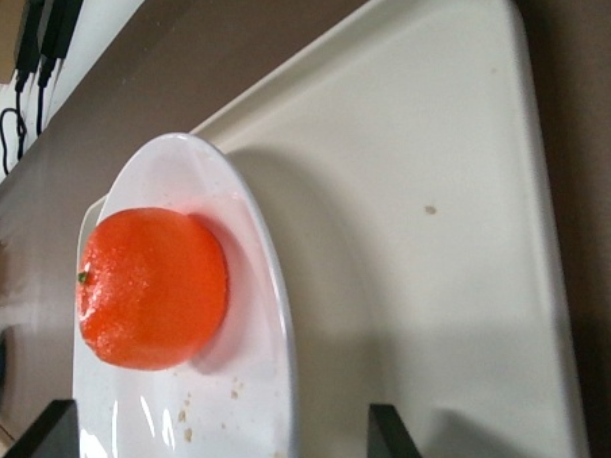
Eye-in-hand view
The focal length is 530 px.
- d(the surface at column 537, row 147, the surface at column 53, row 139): 57 cm.
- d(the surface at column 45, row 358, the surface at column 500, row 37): 53 cm.
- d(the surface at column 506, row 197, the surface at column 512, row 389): 5 cm.
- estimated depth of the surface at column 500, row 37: 15 cm.
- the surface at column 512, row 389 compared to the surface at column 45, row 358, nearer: The surface at column 512, row 389.
